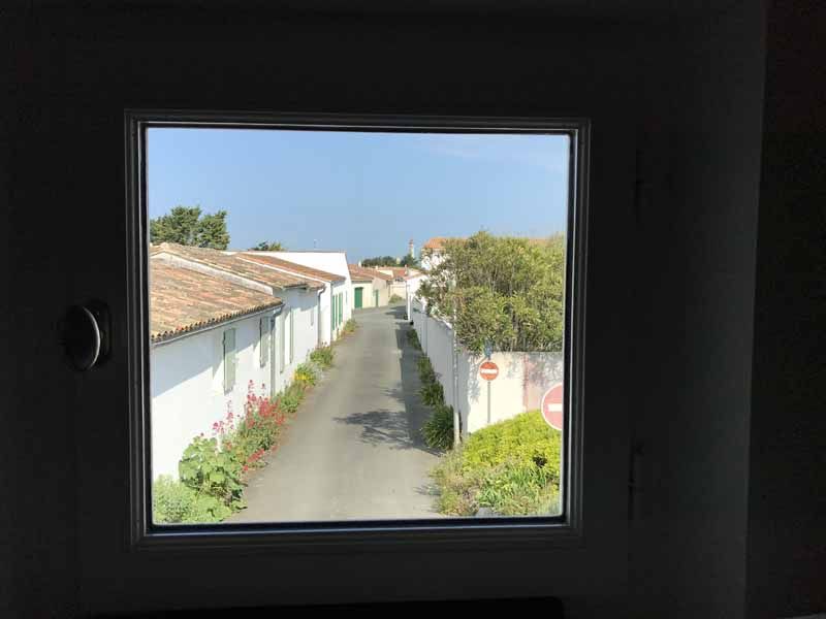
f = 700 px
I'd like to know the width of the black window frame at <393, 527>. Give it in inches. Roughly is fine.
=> 16 inches wide.
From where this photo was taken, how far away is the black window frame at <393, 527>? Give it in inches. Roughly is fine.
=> About 25 inches.
